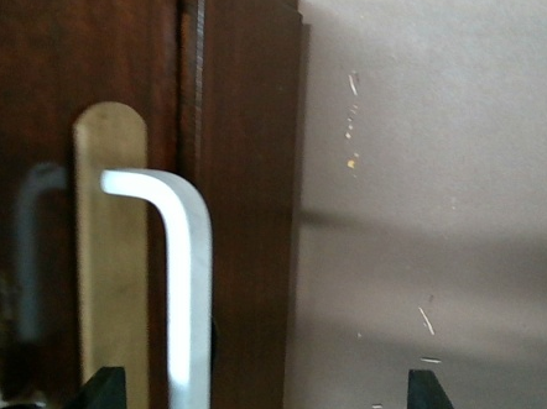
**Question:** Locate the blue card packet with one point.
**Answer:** not in view

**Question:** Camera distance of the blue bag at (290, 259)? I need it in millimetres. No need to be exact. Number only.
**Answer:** not in frame

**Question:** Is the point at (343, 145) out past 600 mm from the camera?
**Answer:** no

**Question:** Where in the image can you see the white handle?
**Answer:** (187, 319)

